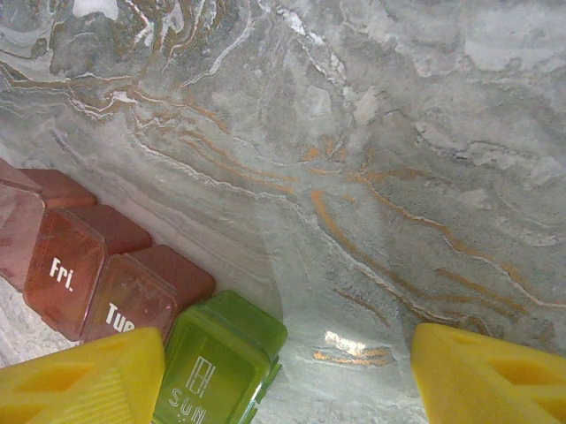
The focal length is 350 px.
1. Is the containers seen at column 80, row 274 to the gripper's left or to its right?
To reach the containers seen at column 80, row 274, the hand has to go left.
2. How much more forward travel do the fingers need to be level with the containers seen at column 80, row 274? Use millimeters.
The fingertips would draw even with the containers seen at column 80, row 274 after a forward move of 19 millimeters.
